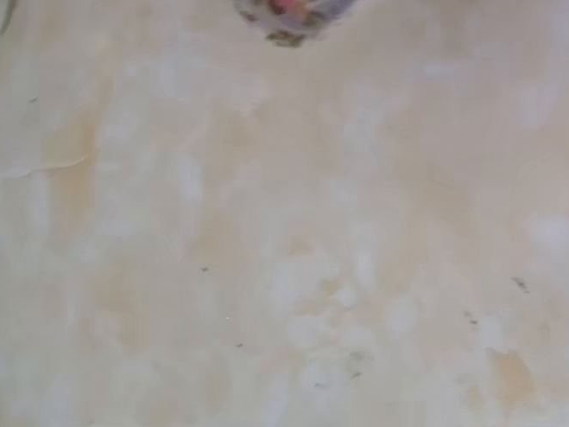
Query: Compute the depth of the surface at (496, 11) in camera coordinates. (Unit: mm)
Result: Roughly 190mm.
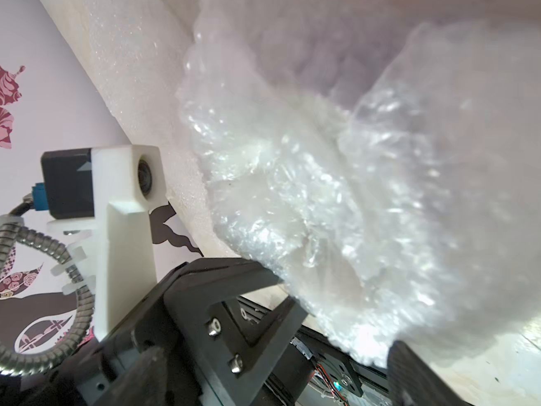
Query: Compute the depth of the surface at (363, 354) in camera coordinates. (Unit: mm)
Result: Roughly 105mm.
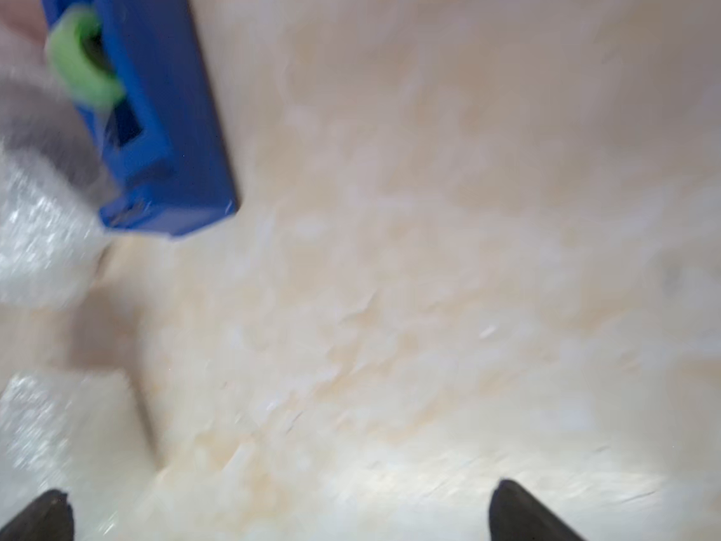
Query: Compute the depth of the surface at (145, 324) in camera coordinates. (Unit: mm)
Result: Roughly 307mm.
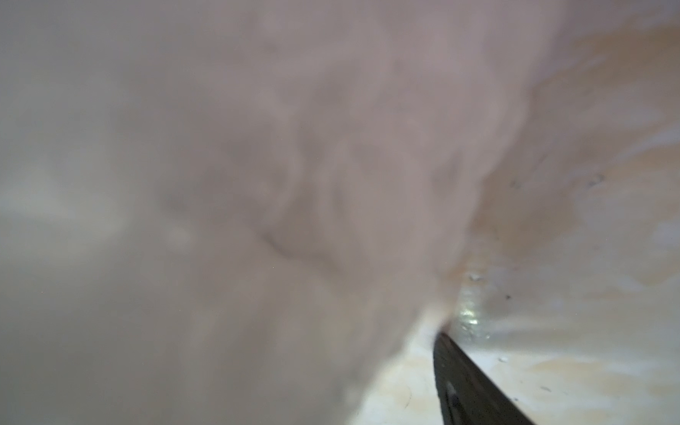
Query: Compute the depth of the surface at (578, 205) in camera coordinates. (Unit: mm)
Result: Roughly 60mm.
